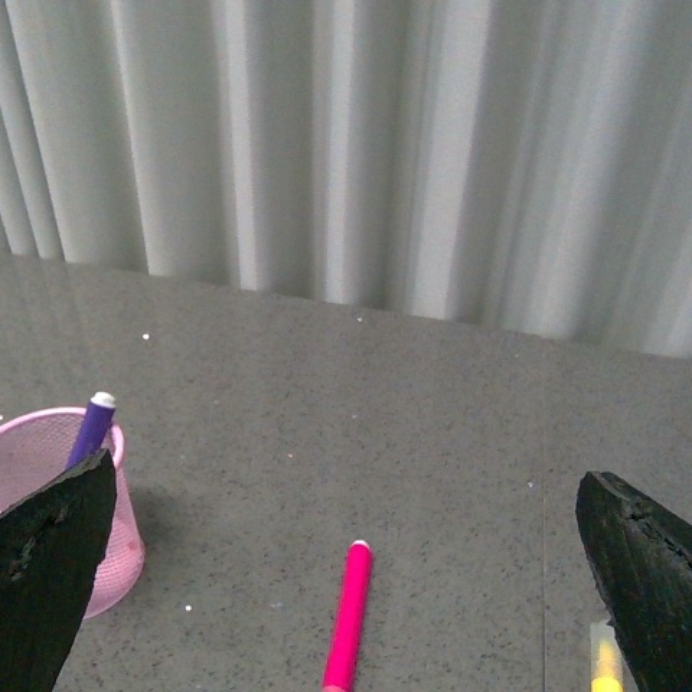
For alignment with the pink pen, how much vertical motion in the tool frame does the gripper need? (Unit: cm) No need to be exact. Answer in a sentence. Seen from the wrist camera, the pink pen sits off the gripper axis vertically, at 23 centimetres down.
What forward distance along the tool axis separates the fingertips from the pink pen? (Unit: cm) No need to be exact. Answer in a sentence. The approach depth from the fingertips to the pink pen is about 11 centimetres.
